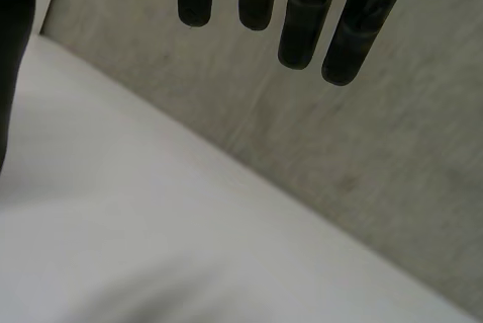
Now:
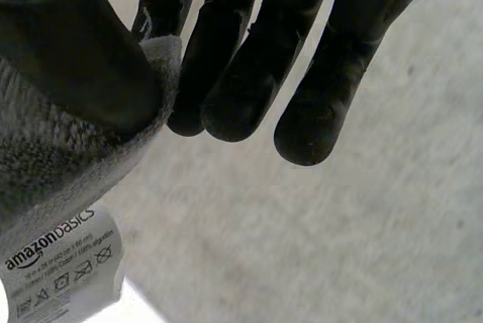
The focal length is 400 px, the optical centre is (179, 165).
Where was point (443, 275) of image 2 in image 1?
out of view
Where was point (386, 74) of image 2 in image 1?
out of view
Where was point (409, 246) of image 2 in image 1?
out of view
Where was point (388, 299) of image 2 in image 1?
out of view
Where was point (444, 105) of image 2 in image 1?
out of view
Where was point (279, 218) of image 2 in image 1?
out of view
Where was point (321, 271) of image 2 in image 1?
out of view
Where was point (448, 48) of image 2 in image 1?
out of view
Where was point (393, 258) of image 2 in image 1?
out of view
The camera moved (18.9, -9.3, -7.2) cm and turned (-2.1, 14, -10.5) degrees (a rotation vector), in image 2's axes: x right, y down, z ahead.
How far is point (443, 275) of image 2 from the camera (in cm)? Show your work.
Match in image 1: out of view, so can't triangulate
Estimated depth ≈ 60.0 cm
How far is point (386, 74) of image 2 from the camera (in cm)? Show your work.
Match in image 1: out of view, so can't triangulate
Estimated depth ≈ 61.9 cm
